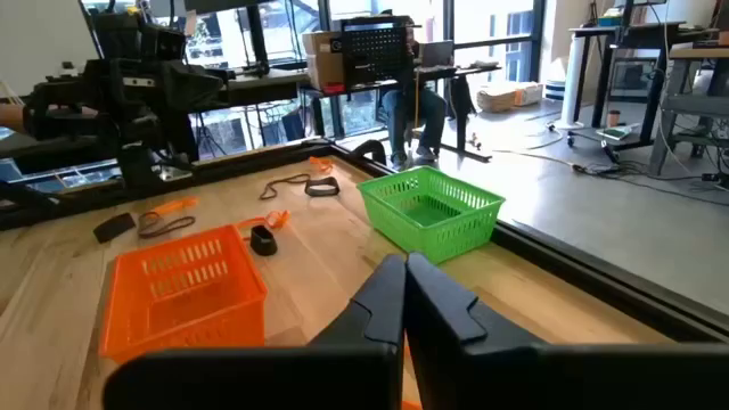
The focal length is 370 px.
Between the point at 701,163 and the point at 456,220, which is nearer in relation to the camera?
the point at 456,220

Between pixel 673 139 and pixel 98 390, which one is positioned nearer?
pixel 98 390

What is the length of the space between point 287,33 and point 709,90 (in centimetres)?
333.3

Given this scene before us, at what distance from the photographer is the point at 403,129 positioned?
3.073 m

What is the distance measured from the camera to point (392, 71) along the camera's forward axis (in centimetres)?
246.1

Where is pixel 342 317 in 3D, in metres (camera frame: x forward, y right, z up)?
(0.067, -0.005, -0.020)

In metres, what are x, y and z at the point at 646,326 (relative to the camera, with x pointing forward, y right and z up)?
(0.295, 0.221, -0.097)

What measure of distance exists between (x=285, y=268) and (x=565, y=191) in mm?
2521

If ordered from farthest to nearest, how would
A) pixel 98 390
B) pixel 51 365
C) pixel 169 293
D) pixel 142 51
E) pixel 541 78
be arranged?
pixel 541 78 → pixel 142 51 → pixel 169 293 → pixel 51 365 → pixel 98 390

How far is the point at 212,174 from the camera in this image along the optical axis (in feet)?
2.305

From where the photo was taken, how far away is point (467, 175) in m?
2.904

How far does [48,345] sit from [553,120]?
4606 millimetres

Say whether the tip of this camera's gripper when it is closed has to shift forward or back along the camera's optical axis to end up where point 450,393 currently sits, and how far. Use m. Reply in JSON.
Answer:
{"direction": "back", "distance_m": 0.046}

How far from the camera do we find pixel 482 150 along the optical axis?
3399 mm

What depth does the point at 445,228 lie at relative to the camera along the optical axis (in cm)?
36.7

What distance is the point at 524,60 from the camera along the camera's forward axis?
186.30 inches

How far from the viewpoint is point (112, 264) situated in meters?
0.452

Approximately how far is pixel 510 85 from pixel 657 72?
6.844 ft

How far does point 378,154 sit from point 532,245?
0.410 meters

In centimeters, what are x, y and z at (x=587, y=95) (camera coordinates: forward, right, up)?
(389.1, 227.8, 116.9)

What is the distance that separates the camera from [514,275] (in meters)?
0.370

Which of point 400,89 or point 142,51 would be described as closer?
point 142,51

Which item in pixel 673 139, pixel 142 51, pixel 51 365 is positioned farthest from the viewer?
pixel 673 139

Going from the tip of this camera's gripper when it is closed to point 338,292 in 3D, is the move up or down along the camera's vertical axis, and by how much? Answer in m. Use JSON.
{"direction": "down", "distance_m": 0.068}

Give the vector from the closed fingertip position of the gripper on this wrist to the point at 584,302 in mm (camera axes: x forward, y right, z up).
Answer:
(218, 179, -68)

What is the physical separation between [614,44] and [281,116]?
2.701 meters

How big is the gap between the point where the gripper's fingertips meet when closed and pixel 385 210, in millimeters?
315
